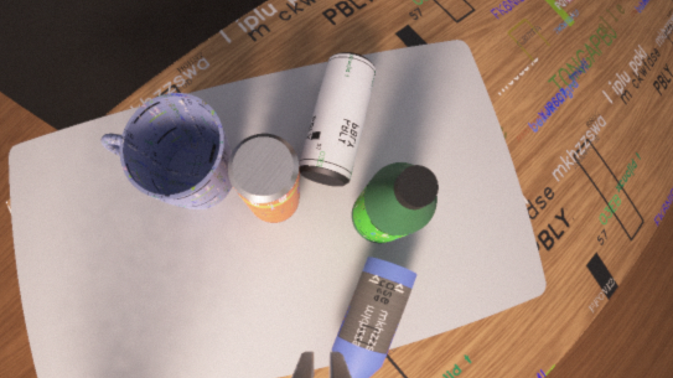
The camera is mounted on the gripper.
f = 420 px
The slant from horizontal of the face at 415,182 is 0 deg.
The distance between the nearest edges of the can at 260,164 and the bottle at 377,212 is 55 mm.
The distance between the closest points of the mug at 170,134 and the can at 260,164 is 12 mm.
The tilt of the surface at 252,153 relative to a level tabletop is 0 deg.
